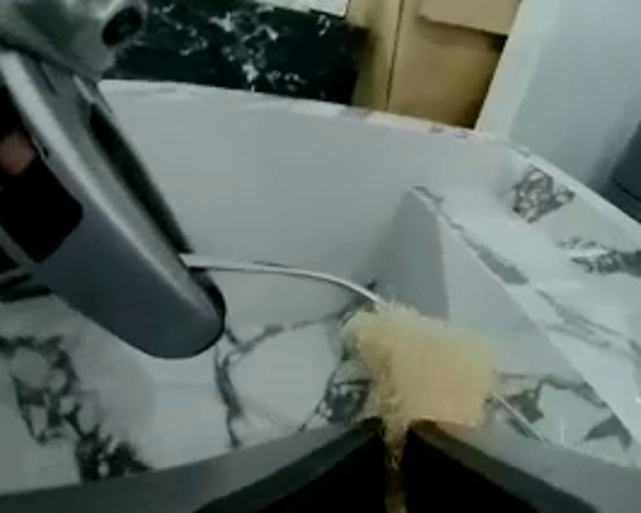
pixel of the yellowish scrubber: [414, 361]
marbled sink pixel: [562, 252]
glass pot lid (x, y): Not in frame
